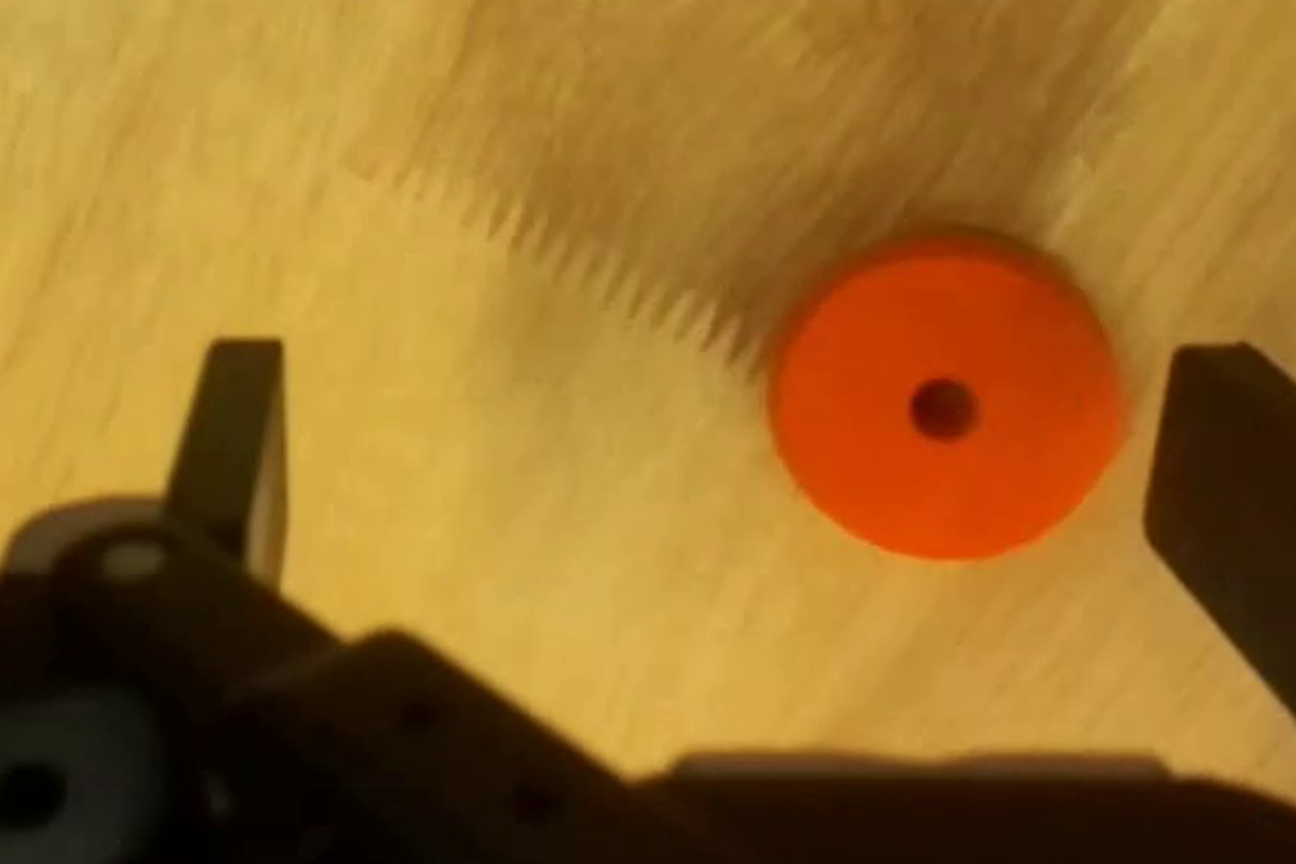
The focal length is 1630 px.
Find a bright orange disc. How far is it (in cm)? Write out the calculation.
Position in the image: (945, 370)
Edges: (831, 516), (1065, 281)
Size in the image = sqrt((1065 - 831)**2 + (516 - 281)**2) = 332 px
Physical size ~ 3.6 cm
Distance = focal length * physical size / size in the image = 1630 * 3.6 / 332 = 17.7 cm
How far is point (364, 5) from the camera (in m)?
0.19
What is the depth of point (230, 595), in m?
0.11
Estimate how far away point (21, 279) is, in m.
0.21
